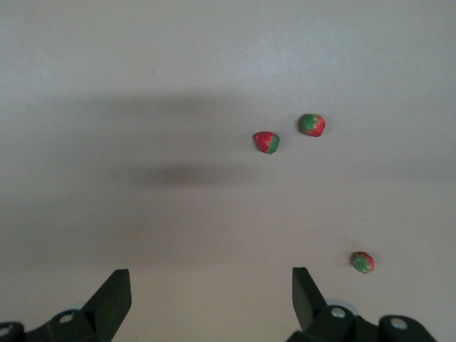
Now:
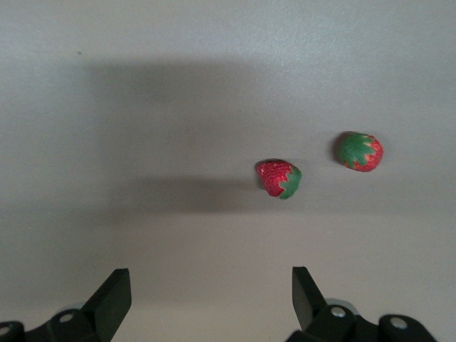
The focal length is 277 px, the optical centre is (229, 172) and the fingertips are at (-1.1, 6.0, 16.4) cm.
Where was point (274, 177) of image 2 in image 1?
[264, 139]
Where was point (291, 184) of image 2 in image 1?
[274, 143]
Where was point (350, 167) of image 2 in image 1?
[307, 133]
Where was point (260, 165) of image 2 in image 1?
[255, 134]
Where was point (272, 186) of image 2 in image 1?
[262, 145]
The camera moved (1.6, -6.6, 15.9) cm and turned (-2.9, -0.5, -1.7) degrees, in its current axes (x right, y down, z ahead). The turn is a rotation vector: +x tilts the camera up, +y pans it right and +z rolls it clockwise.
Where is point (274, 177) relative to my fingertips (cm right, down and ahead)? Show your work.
Same point in image 1: (264, 139)
Lens distortion: small
Without the rotation = (264, 139) rotated by (2.9, 0.5, 1.7) degrees = (268, 126)
Parallax in y = 126 − 177 = -51 px
Pixels from centre = 126 − 172 = -46 px
Depth = (focal length × move down − pixels from centre × move ahead) / parallax = (277 × (-6.6) − (-46) × 15.9) / (-51) = (-1828.2 − (-731.4)) / (-51) = -1096.8 / (-51) = 21.5 cm
Right of the camera = (x − centre x) × depth / focal length = (274 − 229) × 21.5 / 277 = 3.5 cm
Down from the camera = (y − centre y) × depth / focal length = (177 − 172) × 21.5 / 277 = 0.4 cm
Offset = (right, down, depth) − fingertips = (3.5, 0.4, 21.5) − (-1.1, 6.0, 16.4) = (4.6, -5.6, 5.1) cm
Between the fingers? no
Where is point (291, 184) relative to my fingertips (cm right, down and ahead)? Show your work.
Same point in image 1: (274, 143)
Lens distortion: small
Without the rotation = (274, 143) rotated by (2.9, 0.5, 1.7) degrees = (278, 130)
Parallax in y = 130 − 184 = -54 px
Pixels from centre = 130 − 172 = -42 px
Depth = (focal length × move down − pixels from centre × move ahead) / parallax = (277 × (-6.6) − (-42) × 15.9) / (-54) = (-1828.2 − (-667.8)) / (-54) = -1160.4 / (-54) = 21.5 cm
Right of the camera = (x − centre x) × depth / focal length = (291 − 229) × 21.5 / 277 = 4.8 cm
Down from the camera = (y − centre y) × depth / focal length = (184 − 172) × 21.5 / 277 = 0.9 cm
Offset = (right, down, depth) − fingertips = (4.8, 0.9, 21.5) − (-1.1, 6.0, 16.4) = (5.9, -5.1, 5.1) cm
Between the fingers? no
